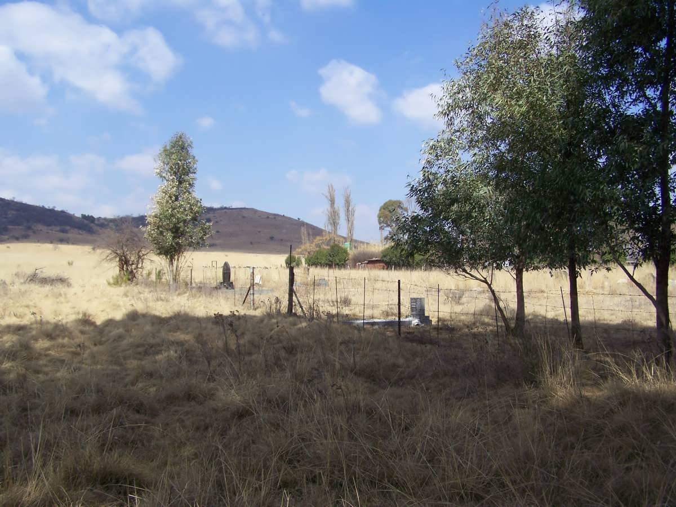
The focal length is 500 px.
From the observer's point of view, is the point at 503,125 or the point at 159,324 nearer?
the point at 503,125

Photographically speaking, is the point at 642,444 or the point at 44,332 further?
the point at 44,332

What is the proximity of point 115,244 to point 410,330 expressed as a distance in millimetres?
15806

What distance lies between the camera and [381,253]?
42875 millimetres

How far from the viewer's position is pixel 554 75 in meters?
7.99

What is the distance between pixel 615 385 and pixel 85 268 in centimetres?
3946

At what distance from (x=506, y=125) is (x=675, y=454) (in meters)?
5.82

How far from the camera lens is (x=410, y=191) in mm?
11141

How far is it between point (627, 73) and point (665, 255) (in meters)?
2.37

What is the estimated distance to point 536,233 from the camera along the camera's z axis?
7.15 m

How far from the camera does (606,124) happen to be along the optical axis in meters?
6.57

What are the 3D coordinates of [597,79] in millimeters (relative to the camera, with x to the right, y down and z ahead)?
(3479, -2325, 6633)

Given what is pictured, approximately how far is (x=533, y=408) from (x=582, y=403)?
46 centimetres

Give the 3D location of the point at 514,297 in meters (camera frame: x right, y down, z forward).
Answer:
(7.47, 1.87, 20.95)

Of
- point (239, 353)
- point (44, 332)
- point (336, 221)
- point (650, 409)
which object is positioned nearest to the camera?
point (650, 409)

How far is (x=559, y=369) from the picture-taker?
5.52m

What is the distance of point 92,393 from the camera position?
6020 millimetres

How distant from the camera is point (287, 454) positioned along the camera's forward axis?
423 centimetres

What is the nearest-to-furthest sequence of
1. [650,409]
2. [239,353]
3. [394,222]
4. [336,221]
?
1. [650,409]
2. [239,353]
3. [394,222]
4. [336,221]

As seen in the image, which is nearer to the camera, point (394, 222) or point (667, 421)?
point (667, 421)

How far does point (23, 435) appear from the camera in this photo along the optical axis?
15.5 feet

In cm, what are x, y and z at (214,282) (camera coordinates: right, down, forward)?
(-673, 159, 2711)

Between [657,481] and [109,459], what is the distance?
405cm
